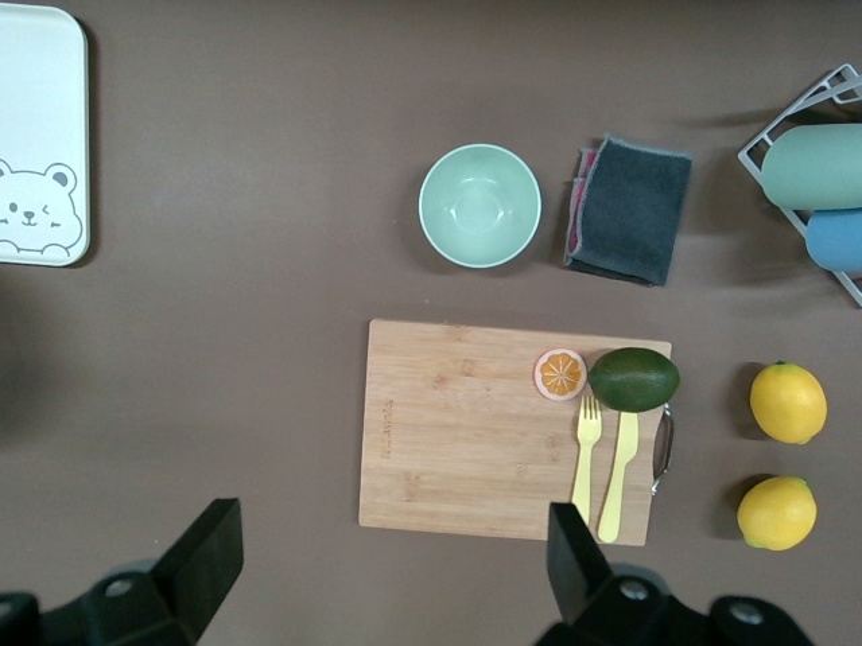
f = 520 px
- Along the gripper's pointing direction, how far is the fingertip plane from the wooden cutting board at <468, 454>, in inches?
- About 16.1 inches, forward only.
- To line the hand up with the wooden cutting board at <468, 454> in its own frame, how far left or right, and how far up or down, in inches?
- Go 2.1 inches right and 5.2 inches down.
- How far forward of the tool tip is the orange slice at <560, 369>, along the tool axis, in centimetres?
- Roughly 40.1 centimetres ahead of the tips.
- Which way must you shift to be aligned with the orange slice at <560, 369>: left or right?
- Right, as far as I can tell.
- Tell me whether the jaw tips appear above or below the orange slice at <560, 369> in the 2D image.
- The jaw tips appear below the orange slice at <560, 369> in the 2D image.
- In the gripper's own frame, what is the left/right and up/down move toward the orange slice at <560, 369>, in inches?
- Move the gripper 6.0 inches right and 1.4 inches down.
